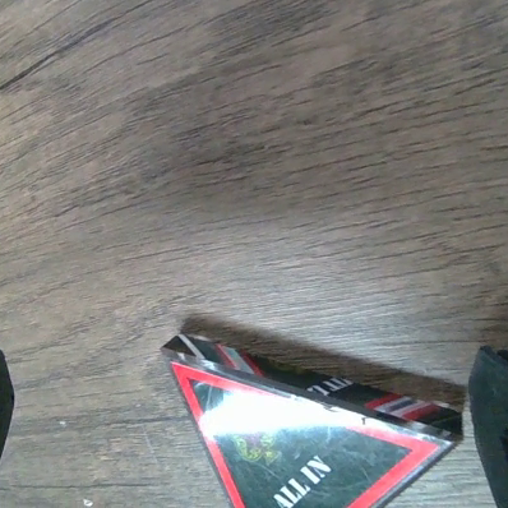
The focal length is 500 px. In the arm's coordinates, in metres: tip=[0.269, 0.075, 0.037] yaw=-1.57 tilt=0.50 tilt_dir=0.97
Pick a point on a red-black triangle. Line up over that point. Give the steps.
Red-black triangle: at (282, 451)
Where the gripper would land: (283, 332)
Offset right in the image ≈ 0.004 m
Offset up in the image ≈ -0.024 m
Image right, in the arm's axes = (cos(yaw), sin(yaw)) = (cos(-1.57), sin(-1.57)) = (0.001, -1.000)
Image up, in the arm's axes = (-sin(yaw), cos(yaw)) = (1.000, 0.001)
Move = offset right * image right + offset up * image up = 0.004 * (0.001, -1.000) + (-0.024) * (1.000, 0.001) = (-0.024, -0.004) m
Target = tip + move = (0.269, 0.075) + (-0.024, -0.004) = (0.245, 0.071) m
Distance to move = sqrt((-0.024)^2 + (-0.004)^2) = 0.024 m
Already lined up (within 0.02 m)? 0.024 >= 0.02, so no
